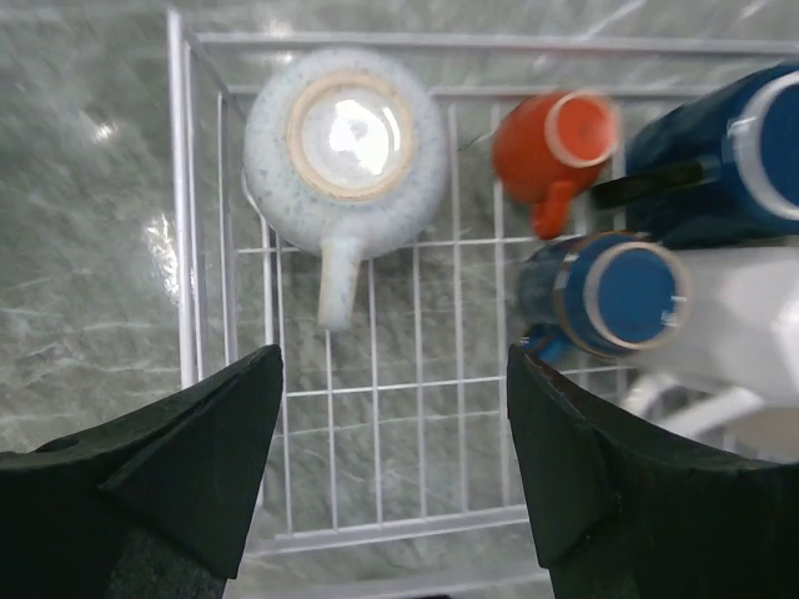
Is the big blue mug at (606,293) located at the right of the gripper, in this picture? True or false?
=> true
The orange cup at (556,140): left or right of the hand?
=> right
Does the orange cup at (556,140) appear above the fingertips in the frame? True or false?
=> true
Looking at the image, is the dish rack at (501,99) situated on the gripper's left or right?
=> right
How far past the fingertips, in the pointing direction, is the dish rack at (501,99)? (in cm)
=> 21.1 centimeters
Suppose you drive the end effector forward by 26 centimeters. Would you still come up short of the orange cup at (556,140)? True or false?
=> false
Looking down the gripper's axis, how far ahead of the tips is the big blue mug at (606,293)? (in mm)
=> 64 millimeters
